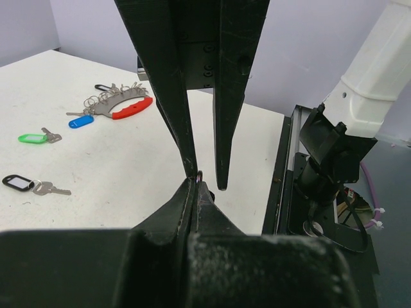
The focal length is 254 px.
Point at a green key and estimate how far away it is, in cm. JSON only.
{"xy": [32, 137], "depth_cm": 44.1}
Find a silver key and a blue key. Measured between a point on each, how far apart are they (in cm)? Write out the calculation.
Silver key: at (43, 189), depth ≈ 36.7 cm
Blue key: at (80, 119), depth ≈ 49.7 cm
Difference in the image plane ≈ 12.1 cm
Depth difference = 49.7 - 36.7 = 13.0 cm
Straight-line distance = sqrt(difference in the image plane^2 + depth difference^2) = sqrt(12.1^2 + 13.0^2) = 17.8 cm
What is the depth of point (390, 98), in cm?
28.3
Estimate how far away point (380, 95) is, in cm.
28.0
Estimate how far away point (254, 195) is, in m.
0.411
